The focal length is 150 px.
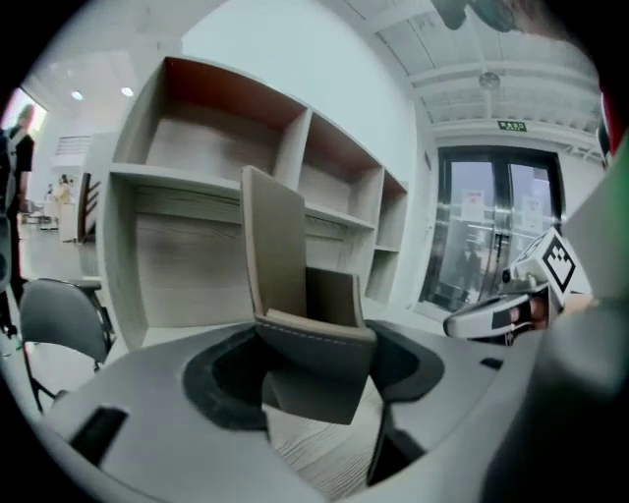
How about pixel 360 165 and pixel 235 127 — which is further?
pixel 360 165

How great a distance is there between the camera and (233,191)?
0.216 metres

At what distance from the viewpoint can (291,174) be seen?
0.258 metres

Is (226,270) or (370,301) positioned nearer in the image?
(226,270)

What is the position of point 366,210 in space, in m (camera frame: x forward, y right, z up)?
(0.476, 0.167, 0.136)

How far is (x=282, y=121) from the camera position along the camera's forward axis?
0.908 ft

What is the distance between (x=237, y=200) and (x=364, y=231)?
1.259 ft

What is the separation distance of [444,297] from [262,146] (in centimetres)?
248.4

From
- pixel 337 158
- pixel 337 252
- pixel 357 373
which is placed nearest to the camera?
pixel 357 373

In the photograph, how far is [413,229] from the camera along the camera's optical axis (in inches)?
47.72

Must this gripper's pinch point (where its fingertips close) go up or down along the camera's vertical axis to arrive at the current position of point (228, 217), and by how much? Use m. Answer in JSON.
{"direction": "up", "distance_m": 0.130}

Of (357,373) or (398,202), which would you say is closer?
(357,373)

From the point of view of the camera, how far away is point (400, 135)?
731mm

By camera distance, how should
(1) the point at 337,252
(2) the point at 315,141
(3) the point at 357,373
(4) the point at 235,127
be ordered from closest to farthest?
1. (3) the point at 357,373
2. (4) the point at 235,127
3. (2) the point at 315,141
4. (1) the point at 337,252

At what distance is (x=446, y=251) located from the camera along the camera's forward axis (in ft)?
5.359

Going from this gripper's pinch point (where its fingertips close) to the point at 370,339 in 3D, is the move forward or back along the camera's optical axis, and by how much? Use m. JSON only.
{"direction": "back", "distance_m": 0.032}

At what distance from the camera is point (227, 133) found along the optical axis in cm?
25.7

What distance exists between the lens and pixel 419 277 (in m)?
1.682

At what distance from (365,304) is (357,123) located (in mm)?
793

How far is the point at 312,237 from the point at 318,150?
271 mm

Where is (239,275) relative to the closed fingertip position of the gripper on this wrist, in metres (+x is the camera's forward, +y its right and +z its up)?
(0.243, -0.206, -0.010)

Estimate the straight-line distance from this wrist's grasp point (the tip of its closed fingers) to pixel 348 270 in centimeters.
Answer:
42.8

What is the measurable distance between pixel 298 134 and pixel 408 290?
5.965ft

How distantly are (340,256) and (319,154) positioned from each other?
14.28 inches

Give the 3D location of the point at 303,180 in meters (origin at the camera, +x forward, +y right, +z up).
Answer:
(0.406, -0.038, 0.206)

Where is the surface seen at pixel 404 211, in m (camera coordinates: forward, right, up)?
(0.595, 0.394, 0.176)

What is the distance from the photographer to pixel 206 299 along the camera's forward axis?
1.016ft
